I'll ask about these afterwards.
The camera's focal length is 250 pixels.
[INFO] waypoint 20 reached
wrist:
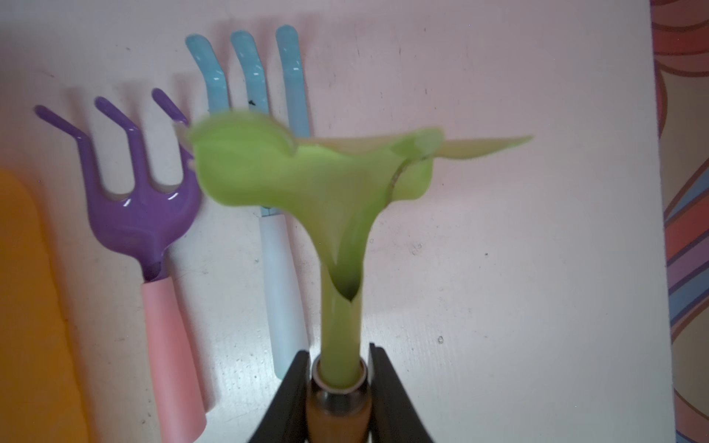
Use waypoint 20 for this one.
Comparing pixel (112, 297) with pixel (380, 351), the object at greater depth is pixel (112, 297).
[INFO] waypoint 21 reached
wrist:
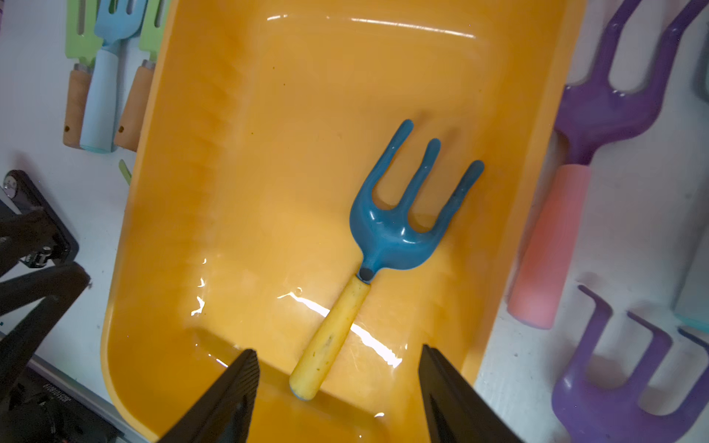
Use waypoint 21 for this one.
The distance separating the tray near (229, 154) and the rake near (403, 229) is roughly 18 cm.
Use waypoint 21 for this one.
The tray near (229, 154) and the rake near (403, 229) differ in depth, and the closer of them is the rake.
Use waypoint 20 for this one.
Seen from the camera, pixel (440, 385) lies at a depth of 20 cm.
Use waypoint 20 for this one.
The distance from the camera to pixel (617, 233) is 21 cm.
